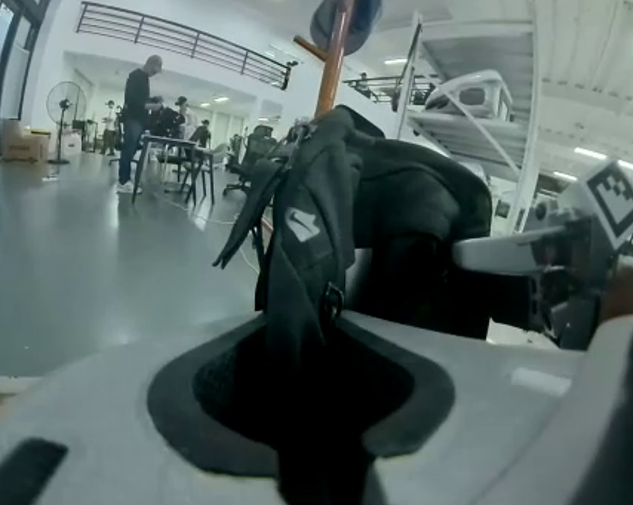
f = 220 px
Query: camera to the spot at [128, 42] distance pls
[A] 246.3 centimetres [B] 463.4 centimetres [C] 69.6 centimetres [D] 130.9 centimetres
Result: A
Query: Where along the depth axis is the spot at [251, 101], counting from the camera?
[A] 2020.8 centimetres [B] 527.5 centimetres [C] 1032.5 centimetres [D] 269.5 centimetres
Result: B
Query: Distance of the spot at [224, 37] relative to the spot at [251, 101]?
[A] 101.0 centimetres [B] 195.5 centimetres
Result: B
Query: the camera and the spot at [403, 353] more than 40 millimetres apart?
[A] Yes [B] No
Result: A
